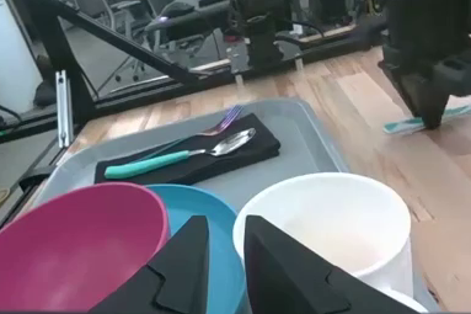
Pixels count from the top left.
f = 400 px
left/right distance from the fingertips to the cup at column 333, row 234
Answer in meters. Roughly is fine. right by 0.08 meters
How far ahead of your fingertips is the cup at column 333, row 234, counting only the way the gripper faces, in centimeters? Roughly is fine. 11 centimeters
